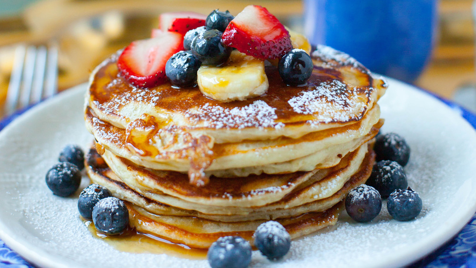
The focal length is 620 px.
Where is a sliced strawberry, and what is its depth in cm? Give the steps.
Pixel: (257, 34)
Edges: (228, 25), (292, 45)
Span in the image = √((292 - 228)² + (45 - 25)²) = 67 px
Real span ≈ 2.7 cm
Distance from the camera = focal length · real span / span in the image = 620 · 2.7 / 67 = 25.0 cm
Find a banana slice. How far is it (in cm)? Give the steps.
Pixel: (233, 78)
Edges: (197, 83), (265, 74)
Span in the image = √((265 - 197)² + (83 - 74)²) = 69 px
Real span ≈ 2.7 cm
Distance from the camera = focal length · real span / span in the image = 620 · 2.7 / 69 = 24.3 cm
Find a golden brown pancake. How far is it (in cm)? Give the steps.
Pixel: (238, 122)
Edges: (88, 127), (378, 115)
Span in the image = √((378 - 88)² + (127 - 115)²) = 290 px
Real span ≈ 11.3 cm
Distance from the camera = focal length · real span / span in the image = 620 · 11.3 / 290 = 24.2 cm
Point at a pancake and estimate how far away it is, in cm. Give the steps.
Pixel: (243, 117)
Edges: (88, 105), (383, 91)
Span in the image = √((383 - 88)² + (105 - 91)²) = 295 px
Real span ≈ 11.9 cm
Distance from the camera = focal length · real span / span in the image = 620 · 11.9 / 295 = 25.0 cm
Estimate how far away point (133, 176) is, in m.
0.251
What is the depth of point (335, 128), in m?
0.243
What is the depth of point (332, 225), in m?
0.251
